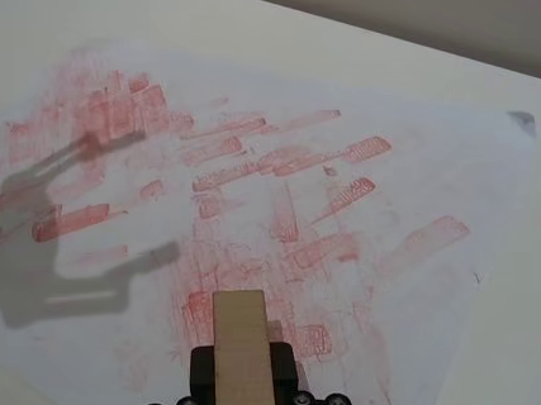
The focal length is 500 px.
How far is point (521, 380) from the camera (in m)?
0.156
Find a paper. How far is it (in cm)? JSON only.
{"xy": [159, 180], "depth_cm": 24.2}
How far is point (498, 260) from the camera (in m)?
0.175
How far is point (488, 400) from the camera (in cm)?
15.6
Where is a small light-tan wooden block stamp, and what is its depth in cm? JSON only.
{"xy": [246, 401], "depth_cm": 14.8}
